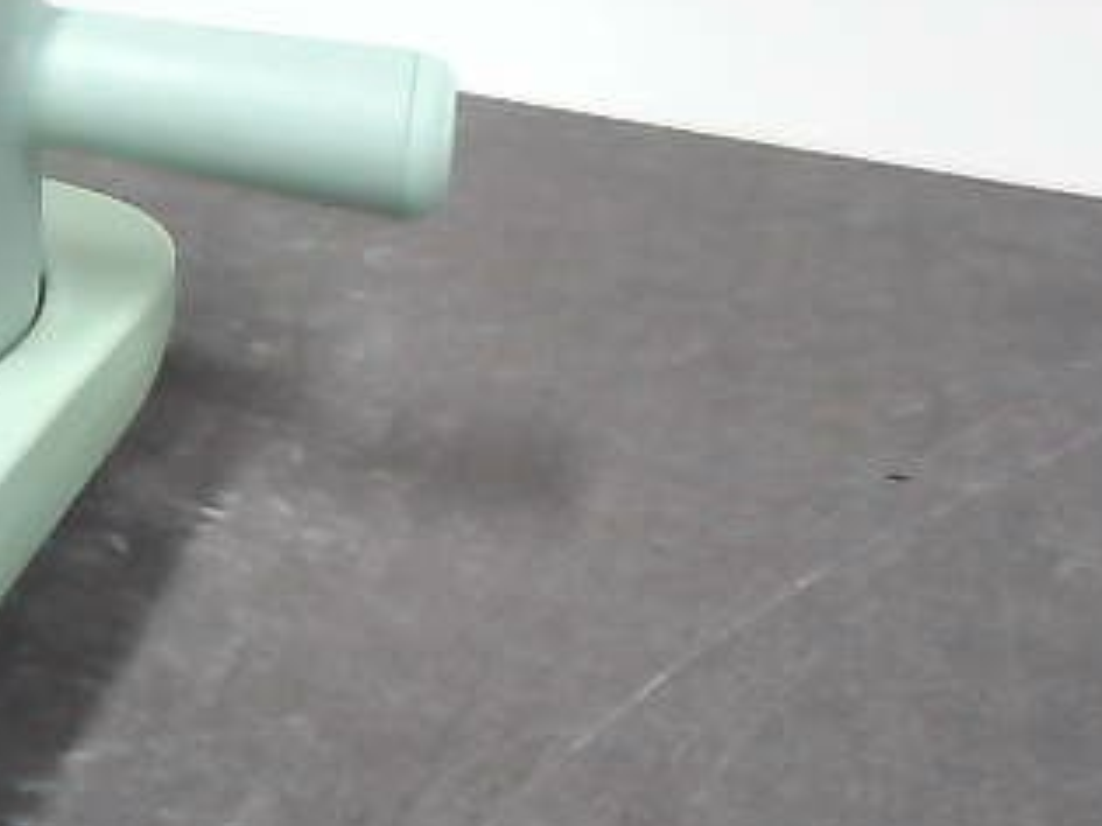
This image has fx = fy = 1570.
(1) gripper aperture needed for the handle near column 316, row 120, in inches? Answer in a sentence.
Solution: The true width of the handle near column 316, row 120 is 1.1 inches.
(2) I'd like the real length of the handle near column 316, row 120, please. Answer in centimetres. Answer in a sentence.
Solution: Tip to tip, the handle near column 316, row 120 measures about 8.1 centimetres.
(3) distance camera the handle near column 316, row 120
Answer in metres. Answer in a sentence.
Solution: From the viewpoint of this photo, the handle near column 316, row 120 is 0.300 metres away.
